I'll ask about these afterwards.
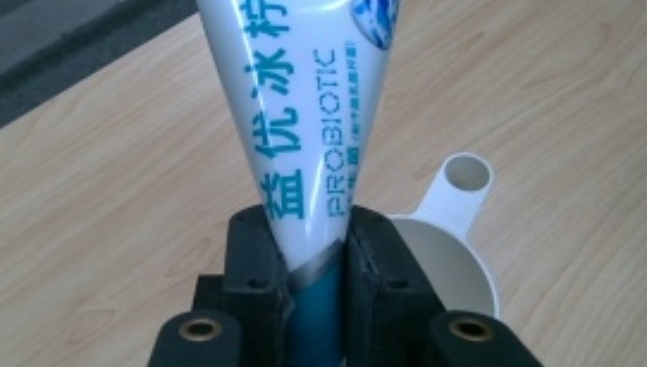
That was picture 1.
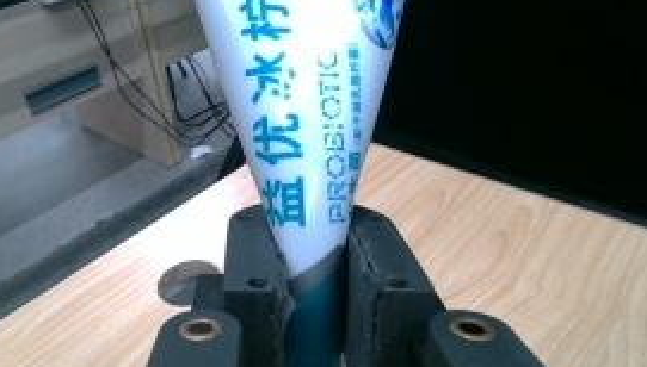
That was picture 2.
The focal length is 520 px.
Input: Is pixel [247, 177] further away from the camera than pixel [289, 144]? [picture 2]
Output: Yes.
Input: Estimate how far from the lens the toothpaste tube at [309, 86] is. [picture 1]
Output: About 85 mm.
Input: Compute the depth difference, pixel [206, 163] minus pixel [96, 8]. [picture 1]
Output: About -1002 mm.
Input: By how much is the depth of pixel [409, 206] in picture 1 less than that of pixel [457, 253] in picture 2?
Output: 55 mm.
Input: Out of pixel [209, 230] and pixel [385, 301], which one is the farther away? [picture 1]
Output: Pixel [209, 230].
